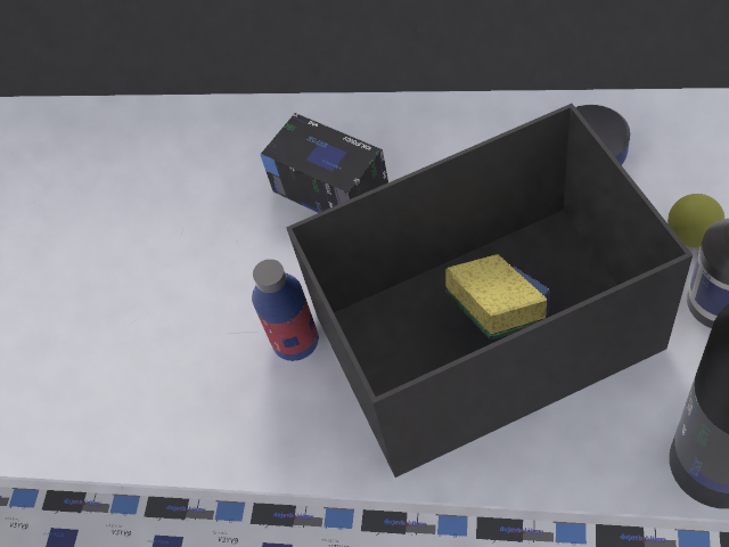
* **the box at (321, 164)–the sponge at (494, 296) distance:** 27 cm.
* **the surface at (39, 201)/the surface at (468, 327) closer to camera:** The surface at (468, 327).
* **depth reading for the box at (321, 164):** 106 cm.
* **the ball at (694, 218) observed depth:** 98 cm.
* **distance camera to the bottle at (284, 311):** 93 cm.
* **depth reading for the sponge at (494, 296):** 91 cm.
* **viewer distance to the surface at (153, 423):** 99 cm.
